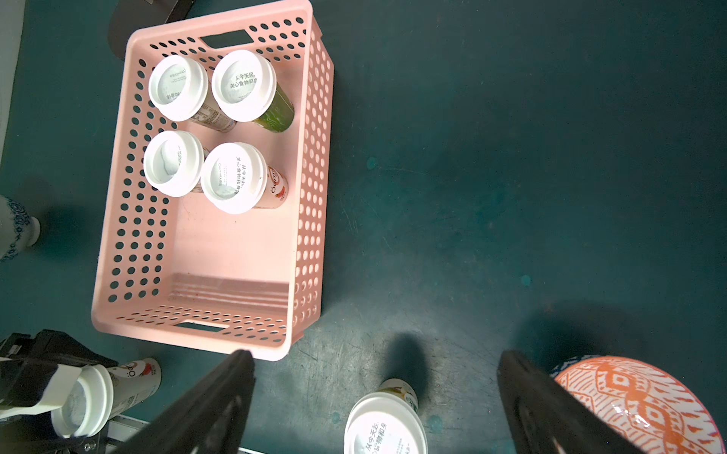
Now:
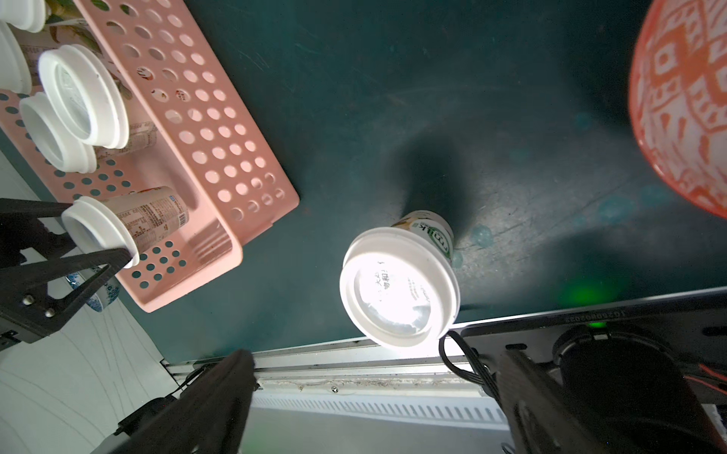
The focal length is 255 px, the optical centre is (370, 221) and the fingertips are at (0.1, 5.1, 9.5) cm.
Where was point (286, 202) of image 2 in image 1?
[314, 316]
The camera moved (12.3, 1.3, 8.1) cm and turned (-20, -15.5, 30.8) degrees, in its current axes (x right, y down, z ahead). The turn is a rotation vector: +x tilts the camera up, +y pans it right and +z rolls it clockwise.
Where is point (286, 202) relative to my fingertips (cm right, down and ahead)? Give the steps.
Match in image 1: (314, 316)
Lens distortion: small
With the camera's turn undone = (314, 316) rotated by (20, 15.5, -30.8) degrees = (412, 223)
Disparity in x = 412 - 286 = 126 px
Pixels from centre = 412 - 370 = 42 px
Depth = (focal length * move right - pixels from centre * move ahead) / disparity = (255 * 12.3 - 42 * 8.1) / 126 = (3136.5 - 340.2) / 126 = 2796.3 / 126 = 22.2 cm
Right of the camera = (x - centre x) * depth / focal length = (286 - 370) * 22.2 / 255 = -7.3 cm
Down from the camera = (y - centre y) * depth / focal length = (202 - 221) * 22.2 / 255 = -1.7 cm
Offset = (right, down, depth) - fingertips = (-7.3, -1.7, 22.2) - (0.1, 5.1, 9.5) = (-7.4, -6.8, 12.7) cm
Would the fingertips close on that exact spot? no
